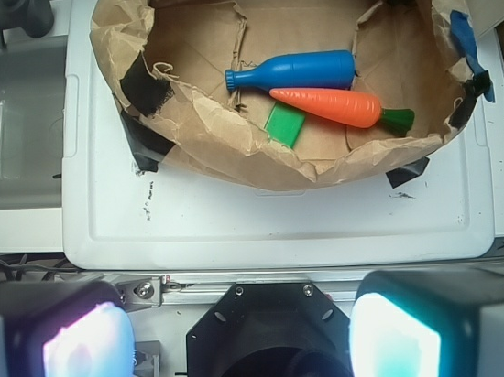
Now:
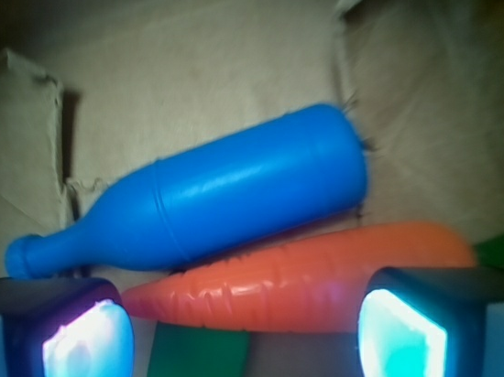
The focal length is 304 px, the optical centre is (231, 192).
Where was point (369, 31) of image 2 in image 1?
[367, 34]
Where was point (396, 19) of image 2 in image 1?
[378, 32]
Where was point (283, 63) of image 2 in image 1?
[332, 37]
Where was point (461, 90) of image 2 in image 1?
[396, 63]
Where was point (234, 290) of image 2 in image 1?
[306, 96]
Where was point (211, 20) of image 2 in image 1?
[308, 13]
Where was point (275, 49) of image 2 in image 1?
[330, 31]
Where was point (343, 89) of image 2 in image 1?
[352, 49]
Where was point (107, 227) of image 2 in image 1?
[268, 69]
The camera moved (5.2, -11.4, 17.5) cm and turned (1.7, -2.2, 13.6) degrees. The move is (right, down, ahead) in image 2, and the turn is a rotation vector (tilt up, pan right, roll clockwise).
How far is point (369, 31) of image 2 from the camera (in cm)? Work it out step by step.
Match in image 1: (367, 34)
Lens distortion: too large to triangulate
Depth by eye: about 11.1 cm
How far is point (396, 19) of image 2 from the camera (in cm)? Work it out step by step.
Match in image 1: (378, 32)
Lens distortion: too large to triangulate
Depth by eye: about 11.0 cm
